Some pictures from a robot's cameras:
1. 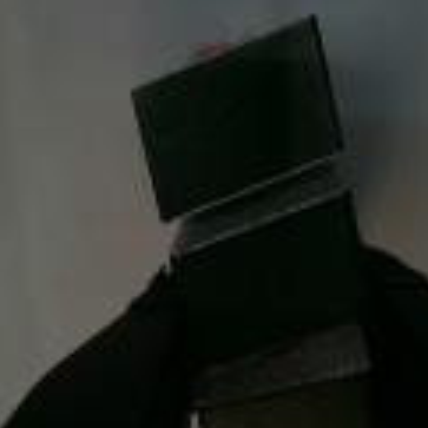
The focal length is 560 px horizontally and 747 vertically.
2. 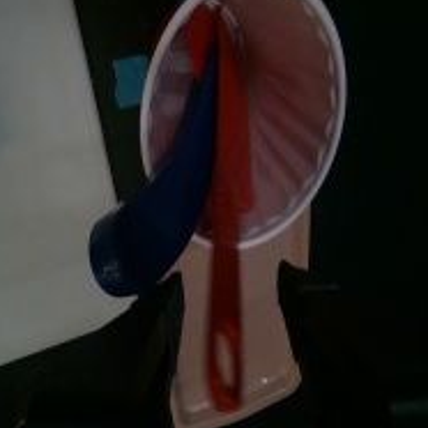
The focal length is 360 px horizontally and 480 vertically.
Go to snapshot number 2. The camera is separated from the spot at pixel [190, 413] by 0.367m.
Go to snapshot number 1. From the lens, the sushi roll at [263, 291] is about 0.095m away.
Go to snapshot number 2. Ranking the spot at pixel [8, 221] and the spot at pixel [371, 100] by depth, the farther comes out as the spot at pixel [371, 100].
